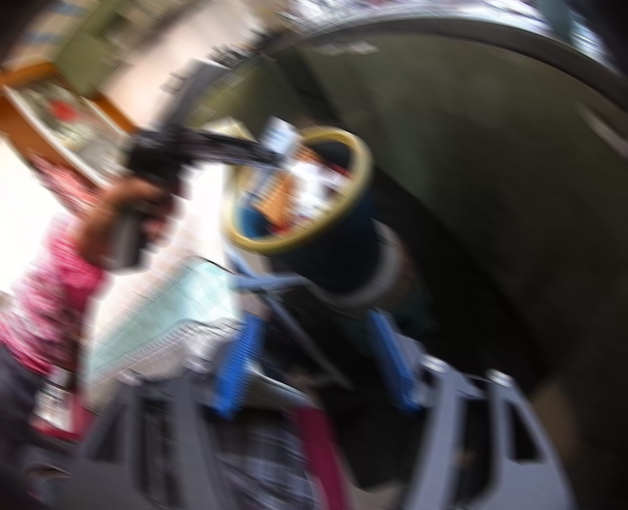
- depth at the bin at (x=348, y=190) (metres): 0.26
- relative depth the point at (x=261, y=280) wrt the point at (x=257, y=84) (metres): -0.91
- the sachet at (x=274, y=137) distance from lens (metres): 0.28
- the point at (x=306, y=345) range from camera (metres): 0.67
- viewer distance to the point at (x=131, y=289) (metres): 0.35
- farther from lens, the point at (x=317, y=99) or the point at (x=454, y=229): point at (x=317, y=99)
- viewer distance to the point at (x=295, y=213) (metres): 0.34
